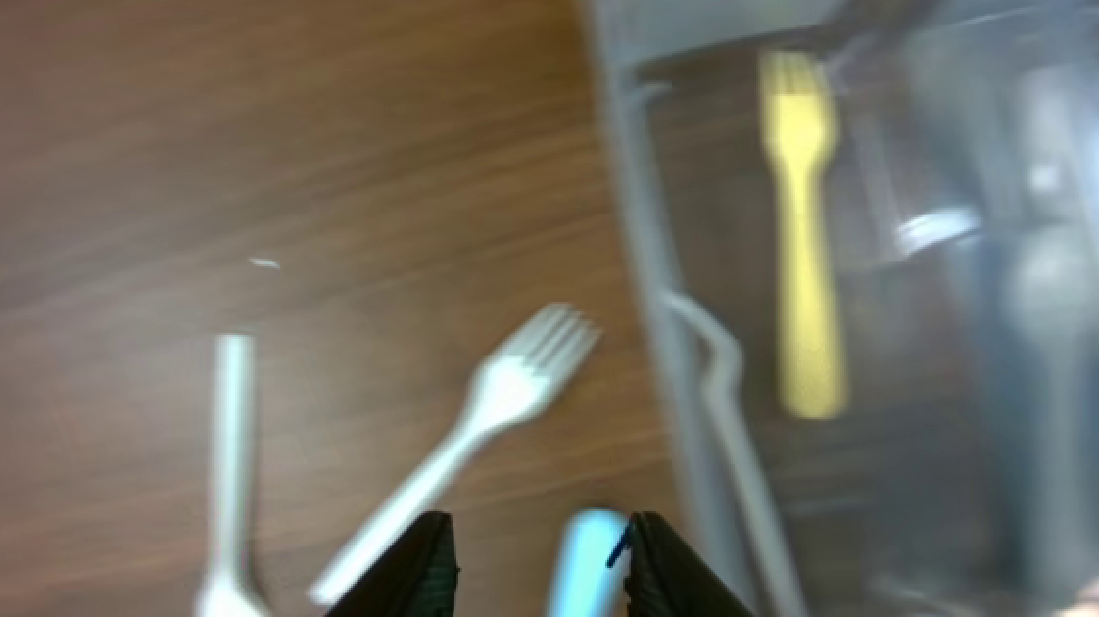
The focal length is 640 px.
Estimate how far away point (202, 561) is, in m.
0.28
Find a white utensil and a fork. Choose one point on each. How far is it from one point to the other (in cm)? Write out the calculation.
White utensil: at (230, 616), depth ~ 27.7 cm
Fork: at (522, 375), depth ~ 28.4 cm
Offset across the image ~ 16.6 cm
Depth offset = 28.4 - 27.7 = 0.7 cm
Distance = sqrt(offset across the image**2 + depth offset**2) = sqrt(16.6**2 + 0.7**2) = 16.6 cm
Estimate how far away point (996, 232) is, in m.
0.28
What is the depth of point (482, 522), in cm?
28.0
